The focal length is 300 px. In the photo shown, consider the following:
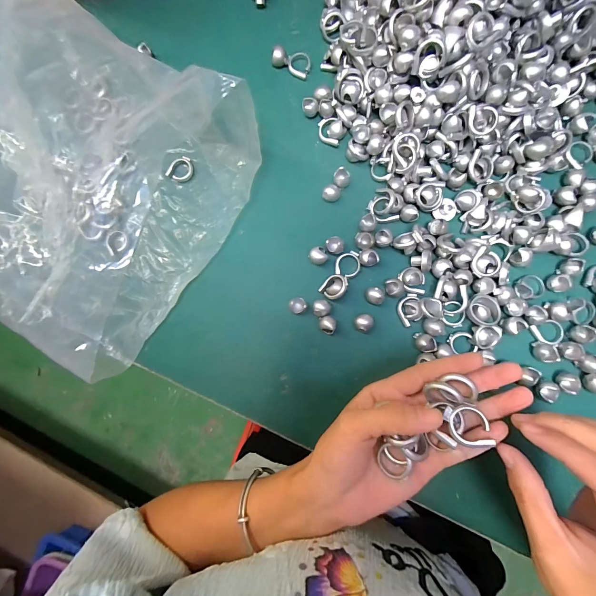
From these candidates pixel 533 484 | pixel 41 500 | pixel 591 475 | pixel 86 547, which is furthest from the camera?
pixel 41 500

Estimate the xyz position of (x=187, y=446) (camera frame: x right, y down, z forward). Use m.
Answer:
(-0.367, 0.493, 1.011)

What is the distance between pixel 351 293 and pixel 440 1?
24.3 centimetres

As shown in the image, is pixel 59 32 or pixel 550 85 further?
pixel 550 85

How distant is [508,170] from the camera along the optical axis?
275 millimetres

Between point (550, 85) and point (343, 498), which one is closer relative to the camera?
point (343, 498)

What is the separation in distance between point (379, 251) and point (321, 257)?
55 mm

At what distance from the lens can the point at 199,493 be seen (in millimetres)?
263

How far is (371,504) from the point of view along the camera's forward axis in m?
0.200

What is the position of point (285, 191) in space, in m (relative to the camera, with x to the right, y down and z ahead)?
(-0.012, -0.104, 0.297)

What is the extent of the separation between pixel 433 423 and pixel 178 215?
10.94 inches

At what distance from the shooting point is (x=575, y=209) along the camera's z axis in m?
0.259

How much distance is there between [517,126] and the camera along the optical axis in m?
0.263

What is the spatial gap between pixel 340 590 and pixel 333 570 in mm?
10

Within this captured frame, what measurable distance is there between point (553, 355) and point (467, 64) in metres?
0.249

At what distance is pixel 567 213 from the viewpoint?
26.1 cm

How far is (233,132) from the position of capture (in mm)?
262

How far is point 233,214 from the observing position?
280 millimetres

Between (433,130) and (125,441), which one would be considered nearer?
(433,130)

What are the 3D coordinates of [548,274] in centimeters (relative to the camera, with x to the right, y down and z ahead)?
(22.3, -2.1, 27.1)

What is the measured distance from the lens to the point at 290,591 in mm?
168

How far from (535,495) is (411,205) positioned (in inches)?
8.77

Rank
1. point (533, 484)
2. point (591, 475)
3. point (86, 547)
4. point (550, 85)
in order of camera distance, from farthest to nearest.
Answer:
1. point (550, 85)
2. point (86, 547)
3. point (533, 484)
4. point (591, 475)
